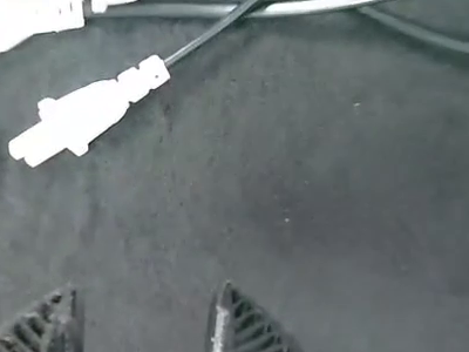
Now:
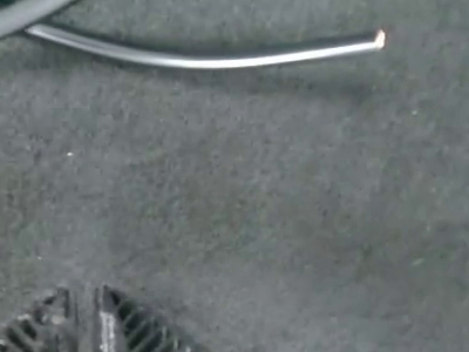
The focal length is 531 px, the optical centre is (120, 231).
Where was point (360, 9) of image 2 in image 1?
out of view
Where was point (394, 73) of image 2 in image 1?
out of view
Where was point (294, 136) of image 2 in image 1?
out of view
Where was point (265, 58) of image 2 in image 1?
out of view
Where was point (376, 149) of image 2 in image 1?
out of view
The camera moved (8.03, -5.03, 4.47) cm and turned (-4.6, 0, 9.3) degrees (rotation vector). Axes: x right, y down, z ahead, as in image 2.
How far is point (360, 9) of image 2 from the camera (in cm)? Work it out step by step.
In image 1: out of view, so can't triangulate
Depth by eye ≈ 11.8 cm
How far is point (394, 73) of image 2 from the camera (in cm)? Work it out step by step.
In image 1: out of view, so can't triangulate
Depth by eye ≈ 12.2 cm
